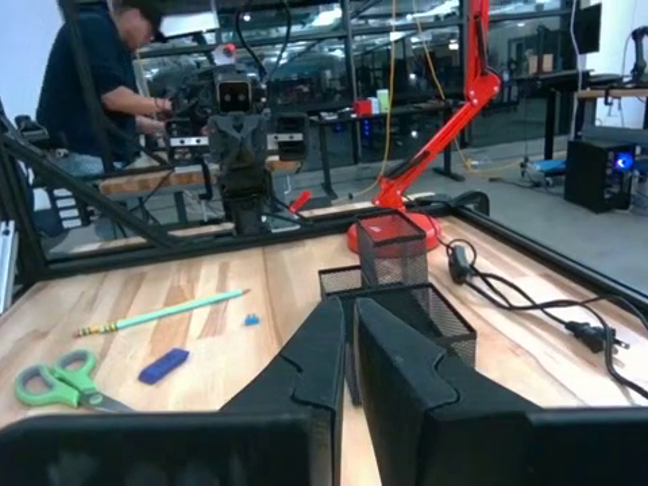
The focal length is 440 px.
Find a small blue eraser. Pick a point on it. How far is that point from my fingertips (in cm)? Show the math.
Where the fingertips would meet: pixel (361, 317), depth ≈ 10.9 cm
Small blue eraser: pixel (174, 358), depth ≈ 45.0 cm
Forward = object depth - fingertip depth = 45.0 - 10.9 = 34.1 cm
Right of the fingertips ≈ -15.8 cm
Down from the fingertips ≈ 10.0 cm
Straight-line distance = √(forward² + right² + down²) = √(34.1² + (-15.8)² + 10.0²) = 38.9 cm
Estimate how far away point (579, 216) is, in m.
3.02
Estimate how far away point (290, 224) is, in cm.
78.0
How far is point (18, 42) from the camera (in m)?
3.26
